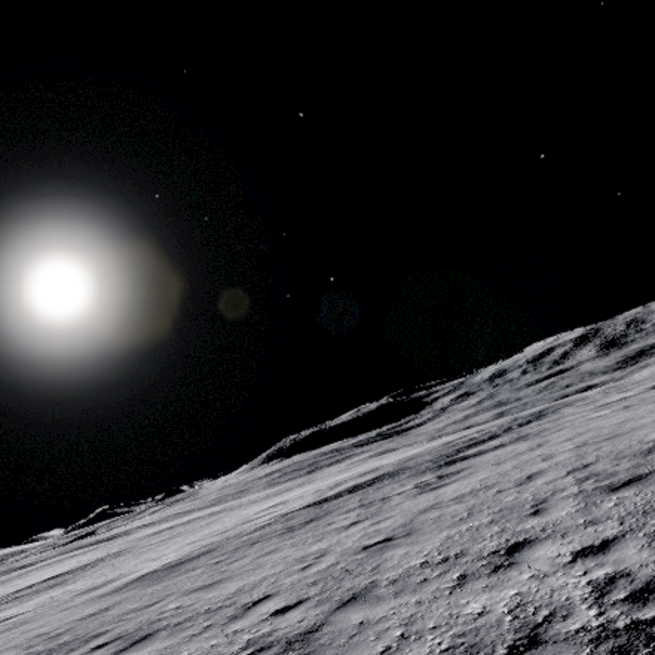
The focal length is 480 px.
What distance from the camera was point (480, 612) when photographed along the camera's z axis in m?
4.94

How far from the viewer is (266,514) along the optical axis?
69.9 feet

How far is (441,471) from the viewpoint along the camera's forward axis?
15.2 meters

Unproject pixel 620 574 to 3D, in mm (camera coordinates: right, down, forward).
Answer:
(2647, 2277, 4803)

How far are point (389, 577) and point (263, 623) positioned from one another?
6.14 ft

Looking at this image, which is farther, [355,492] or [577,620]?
[355,492]

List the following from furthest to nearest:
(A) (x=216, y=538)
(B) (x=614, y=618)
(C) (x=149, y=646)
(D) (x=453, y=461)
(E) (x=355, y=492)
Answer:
(A) (x=216, y=538)
(E) (x=355, y=492)
(D) (x=453, y=461)
(C) (x=149, y=646)
(B) (x=614, y=618)

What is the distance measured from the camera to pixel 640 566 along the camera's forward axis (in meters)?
4.81

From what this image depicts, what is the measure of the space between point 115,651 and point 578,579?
7265 millimetres

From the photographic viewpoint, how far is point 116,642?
833cm

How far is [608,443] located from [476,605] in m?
7.00

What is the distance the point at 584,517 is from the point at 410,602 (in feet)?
8.46

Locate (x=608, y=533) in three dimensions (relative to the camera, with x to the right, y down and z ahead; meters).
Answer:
(3.09, 2.32, 5.82)

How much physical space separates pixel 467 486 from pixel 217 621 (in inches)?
245

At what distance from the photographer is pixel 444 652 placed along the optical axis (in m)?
4.42

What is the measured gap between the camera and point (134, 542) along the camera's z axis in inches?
1294

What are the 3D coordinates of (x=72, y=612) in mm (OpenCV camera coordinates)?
(-7449, 8253, 13315)

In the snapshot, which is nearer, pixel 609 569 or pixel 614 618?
pixel 614 618

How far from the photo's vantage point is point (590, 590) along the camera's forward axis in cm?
468

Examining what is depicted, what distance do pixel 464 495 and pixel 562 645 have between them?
6617 mm

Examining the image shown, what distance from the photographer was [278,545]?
40.0 feet

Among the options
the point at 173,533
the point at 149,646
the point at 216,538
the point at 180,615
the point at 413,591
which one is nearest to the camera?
the point at 413,591

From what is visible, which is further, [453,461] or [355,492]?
[355,492]
